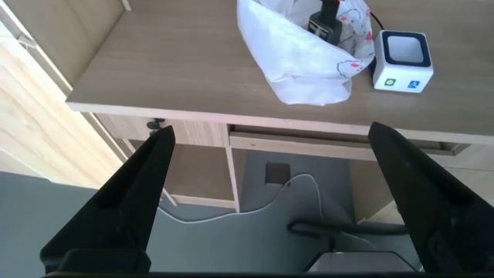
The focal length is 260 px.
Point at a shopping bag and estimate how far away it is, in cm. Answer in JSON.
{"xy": [297, 53], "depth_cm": 41.2}
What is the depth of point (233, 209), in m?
1.10
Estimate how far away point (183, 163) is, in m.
1.09
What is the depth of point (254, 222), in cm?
107.4
